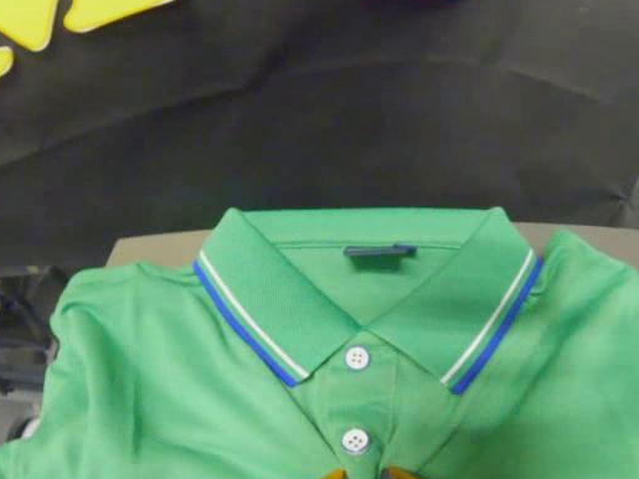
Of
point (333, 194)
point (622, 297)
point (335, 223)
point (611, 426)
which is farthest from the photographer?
point (333, 194)

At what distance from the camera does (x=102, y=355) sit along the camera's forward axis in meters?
0.154

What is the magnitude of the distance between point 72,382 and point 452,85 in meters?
0.544

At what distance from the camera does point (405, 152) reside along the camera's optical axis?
0.588 metres

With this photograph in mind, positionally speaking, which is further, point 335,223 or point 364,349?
point 335,223

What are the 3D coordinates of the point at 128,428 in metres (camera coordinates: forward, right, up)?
(0.130, -0.081, -0.081)

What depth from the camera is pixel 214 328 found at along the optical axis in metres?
0.168

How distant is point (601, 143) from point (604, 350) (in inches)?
18.42

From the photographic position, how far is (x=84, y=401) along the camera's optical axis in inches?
5.52

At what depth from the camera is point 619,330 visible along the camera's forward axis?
0.433 feet

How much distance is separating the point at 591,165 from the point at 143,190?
2.221 ft

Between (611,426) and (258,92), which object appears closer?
(611,426)

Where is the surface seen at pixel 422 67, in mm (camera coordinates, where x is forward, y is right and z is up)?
(472, 123, 269)

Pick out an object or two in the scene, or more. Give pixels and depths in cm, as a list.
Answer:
- green polo shirt (163, 427): 13.4 cm

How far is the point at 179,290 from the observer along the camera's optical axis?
0.186 m

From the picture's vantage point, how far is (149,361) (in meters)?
0.156

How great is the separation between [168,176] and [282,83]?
9.34 inches

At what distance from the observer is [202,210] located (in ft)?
2.141
